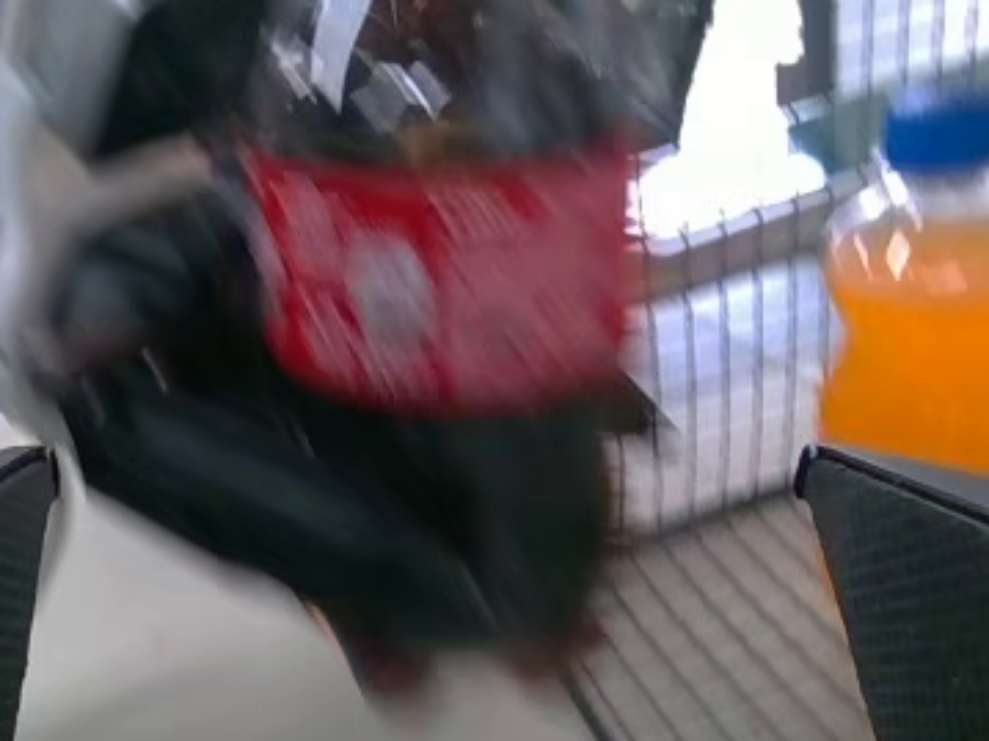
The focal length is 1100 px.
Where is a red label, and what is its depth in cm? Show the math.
Position in the image: (433, 290)
Endpoints: (266, 284), (630, 281)
Apparent size = √((630 − 266)² + (284 − 281)²) = 364 px
True size ≈ 4.9 cm
Depth = focal length × true size ÷ apparent size = 1100 × 4.9 ÷ 364 = 14.8 cm
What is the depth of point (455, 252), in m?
0.139
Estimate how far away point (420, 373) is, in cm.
14.6
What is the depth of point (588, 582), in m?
0.152
